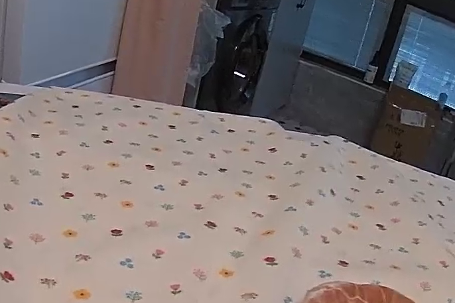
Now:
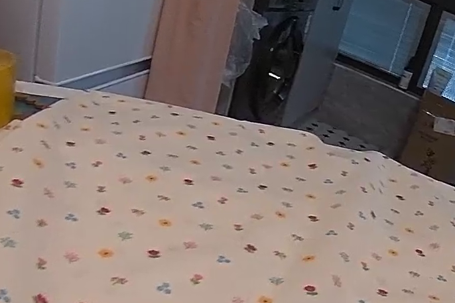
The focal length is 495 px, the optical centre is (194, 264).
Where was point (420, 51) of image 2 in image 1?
[385, 45]
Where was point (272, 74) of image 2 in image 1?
[237, 73]
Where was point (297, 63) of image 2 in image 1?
[262, 61]
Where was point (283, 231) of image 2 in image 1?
[243, 209]
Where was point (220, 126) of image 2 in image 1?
[181, 116]
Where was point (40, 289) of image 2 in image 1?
[7, 266]
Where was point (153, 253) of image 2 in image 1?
[116, 232]
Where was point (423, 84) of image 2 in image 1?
[389, 78]
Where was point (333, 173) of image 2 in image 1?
[293, 155]
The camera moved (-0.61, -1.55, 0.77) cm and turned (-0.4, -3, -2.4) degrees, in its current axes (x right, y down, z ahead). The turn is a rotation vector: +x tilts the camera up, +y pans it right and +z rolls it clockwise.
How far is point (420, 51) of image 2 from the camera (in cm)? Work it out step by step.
Match in image 1: (385, 45)
Lens distortion: too large to triangulate
Depth by eye ≈ 231.8 cm
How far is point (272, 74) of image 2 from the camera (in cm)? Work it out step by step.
Match in image 1: (237, 73)
Lens distortion: too large to triangulate
Depth by eye ≈ 172.7 cm
